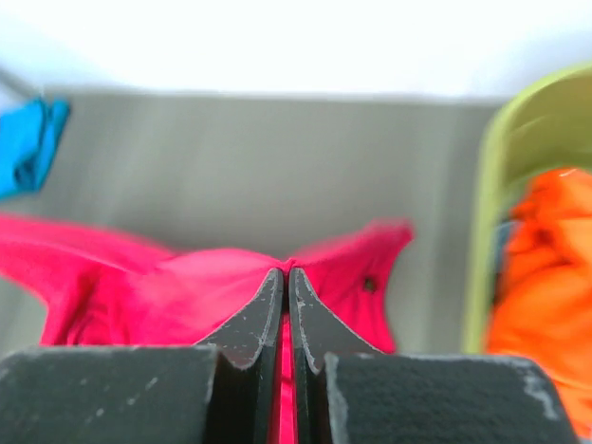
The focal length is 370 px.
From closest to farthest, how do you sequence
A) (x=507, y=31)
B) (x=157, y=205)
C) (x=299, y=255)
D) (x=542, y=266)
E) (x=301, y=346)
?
(x=301, y=346), (x=542, y=266), (x=507, y=31), (x=299, y=255), (x=157, y=205)

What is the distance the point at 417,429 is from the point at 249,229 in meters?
0.487

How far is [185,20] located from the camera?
0.476m

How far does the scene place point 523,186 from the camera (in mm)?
395

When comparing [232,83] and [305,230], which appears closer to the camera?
[305,230]

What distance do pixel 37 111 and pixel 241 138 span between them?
0.443 meters

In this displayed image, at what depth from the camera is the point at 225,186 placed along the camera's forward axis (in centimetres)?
55.0

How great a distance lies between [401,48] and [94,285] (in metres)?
0.529

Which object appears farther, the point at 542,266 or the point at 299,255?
the point at 299,255

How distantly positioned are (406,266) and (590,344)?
19.0 cm

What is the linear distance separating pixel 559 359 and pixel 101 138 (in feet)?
2.392

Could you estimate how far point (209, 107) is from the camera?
611 millimetres

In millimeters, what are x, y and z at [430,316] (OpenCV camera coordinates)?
(145, 102, 399)

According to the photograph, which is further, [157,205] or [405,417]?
[157,205]

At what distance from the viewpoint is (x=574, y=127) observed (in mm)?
325

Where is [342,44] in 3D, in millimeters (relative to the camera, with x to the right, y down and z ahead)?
(55, -211, 440)

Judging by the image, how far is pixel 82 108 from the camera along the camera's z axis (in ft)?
2.383

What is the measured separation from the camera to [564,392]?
249 millimetres

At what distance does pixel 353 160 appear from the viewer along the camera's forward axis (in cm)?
49.1

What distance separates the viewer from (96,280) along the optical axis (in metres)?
0.551

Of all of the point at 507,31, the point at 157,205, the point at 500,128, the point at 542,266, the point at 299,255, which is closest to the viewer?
the point at 500,128

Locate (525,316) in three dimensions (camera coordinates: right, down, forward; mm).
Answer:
(174, 72, 279)

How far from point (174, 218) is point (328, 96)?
293 millimetres
